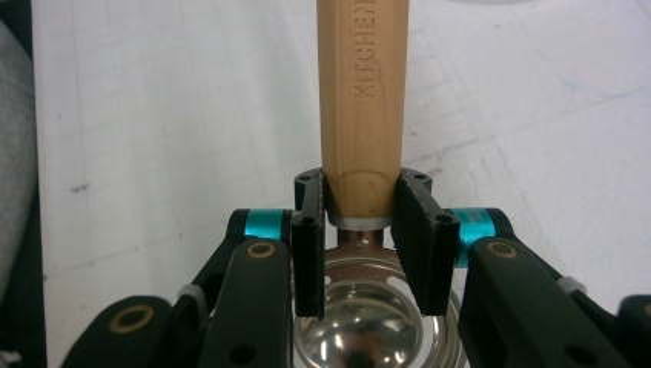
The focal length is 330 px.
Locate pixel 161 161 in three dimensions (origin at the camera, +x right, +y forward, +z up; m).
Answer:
(-0.091, 0.187, 0.012)

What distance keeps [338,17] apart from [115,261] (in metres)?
0.163

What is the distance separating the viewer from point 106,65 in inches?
8.29

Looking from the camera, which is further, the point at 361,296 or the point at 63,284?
the point at 63,284

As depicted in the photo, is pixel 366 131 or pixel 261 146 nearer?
pixel 366 131

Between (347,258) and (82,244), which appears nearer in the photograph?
(347,258)

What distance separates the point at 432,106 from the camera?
18.8 centimetres

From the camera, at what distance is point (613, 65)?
0.627ft

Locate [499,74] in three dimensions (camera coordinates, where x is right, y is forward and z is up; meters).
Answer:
(0.101, 0.193, 0.063)

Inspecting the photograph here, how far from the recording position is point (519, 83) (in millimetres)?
190

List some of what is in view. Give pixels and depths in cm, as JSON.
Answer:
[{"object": "wooden-handled scoop", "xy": [363, 98], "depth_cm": 9.2}]

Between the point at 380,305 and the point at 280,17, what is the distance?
193mm

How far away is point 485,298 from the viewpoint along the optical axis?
2.41 inches

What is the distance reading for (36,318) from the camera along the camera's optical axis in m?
0.166

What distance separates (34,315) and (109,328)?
170 millimetres

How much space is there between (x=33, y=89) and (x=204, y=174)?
148 millimetres

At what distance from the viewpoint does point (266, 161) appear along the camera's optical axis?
183mm

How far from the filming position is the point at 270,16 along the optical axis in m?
0.215
